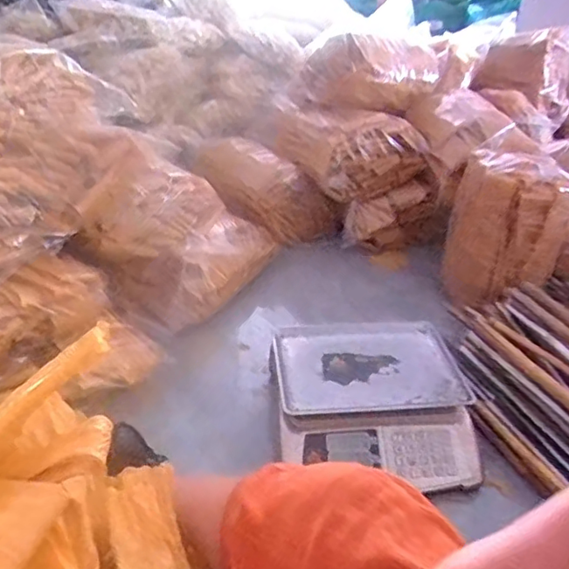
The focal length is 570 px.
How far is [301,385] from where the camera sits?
3.328 ft

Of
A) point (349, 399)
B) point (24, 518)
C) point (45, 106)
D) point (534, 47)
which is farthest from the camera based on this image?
point (534, 47)

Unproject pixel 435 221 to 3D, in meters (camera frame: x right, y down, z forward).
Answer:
(0.401, -0.167, 1.489)

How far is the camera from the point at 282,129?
5.494 ft

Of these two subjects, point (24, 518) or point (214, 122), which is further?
point (214, 122)

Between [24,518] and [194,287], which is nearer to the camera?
[24,518]

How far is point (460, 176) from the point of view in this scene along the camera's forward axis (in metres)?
1.39

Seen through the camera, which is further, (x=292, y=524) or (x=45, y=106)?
(x=45, y=106)

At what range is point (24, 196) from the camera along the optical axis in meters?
1.01

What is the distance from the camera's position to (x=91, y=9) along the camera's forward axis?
1760 mm

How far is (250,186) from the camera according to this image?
155.4 centimetres

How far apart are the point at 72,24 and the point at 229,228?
0.91 meters

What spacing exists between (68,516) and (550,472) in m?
0.78

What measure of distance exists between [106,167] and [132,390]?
0.46 meters

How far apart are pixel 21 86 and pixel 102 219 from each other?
0.949 ft

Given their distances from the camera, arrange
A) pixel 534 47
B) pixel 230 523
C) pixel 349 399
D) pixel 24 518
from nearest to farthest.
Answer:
pixel 24 518
pixel 230 523
pixel 349 399
pixel 534 47

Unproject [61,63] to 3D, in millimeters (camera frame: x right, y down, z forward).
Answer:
(-460, -457, 1167)

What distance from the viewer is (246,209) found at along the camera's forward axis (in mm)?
1599

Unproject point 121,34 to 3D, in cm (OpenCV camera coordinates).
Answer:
(-52.9, -81.1, 182.6)

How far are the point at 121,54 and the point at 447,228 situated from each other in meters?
1.18

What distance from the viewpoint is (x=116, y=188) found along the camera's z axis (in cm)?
115.7

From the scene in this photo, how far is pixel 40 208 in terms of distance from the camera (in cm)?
103.0

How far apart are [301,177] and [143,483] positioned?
1.03 m
